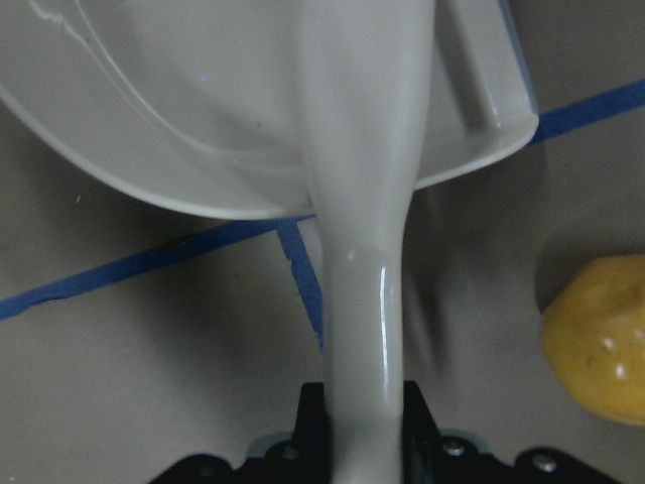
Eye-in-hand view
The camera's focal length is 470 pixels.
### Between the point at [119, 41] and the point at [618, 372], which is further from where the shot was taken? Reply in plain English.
Of the point at [618, 372] and the point at [119, 41], the one sitting further away is the point at [119, 41].

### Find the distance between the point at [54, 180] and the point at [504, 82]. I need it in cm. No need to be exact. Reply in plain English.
In the real scene, the point at [54, 180] and the point at [504, 82] are separated by 20cm, point to point.

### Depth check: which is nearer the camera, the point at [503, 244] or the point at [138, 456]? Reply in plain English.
Checking the point at [503, 244] against the point at [138, 456], the one with less depth is the point at [503, 244].

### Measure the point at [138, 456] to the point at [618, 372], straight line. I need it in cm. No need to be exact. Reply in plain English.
Between the point at [138, 456] and the point at [618, 372], the distance is 23cm.

